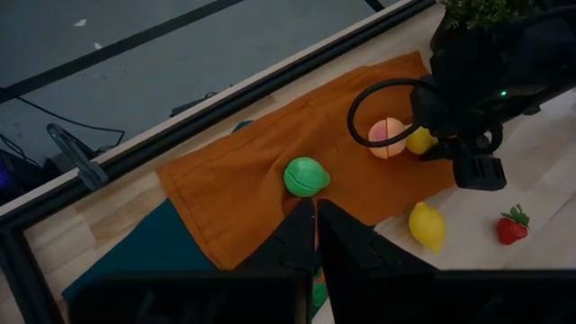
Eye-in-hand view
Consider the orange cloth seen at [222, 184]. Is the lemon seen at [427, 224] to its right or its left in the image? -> right
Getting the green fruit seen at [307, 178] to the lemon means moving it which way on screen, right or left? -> right
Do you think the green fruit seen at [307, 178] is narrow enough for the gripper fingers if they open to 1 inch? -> no
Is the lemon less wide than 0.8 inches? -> no
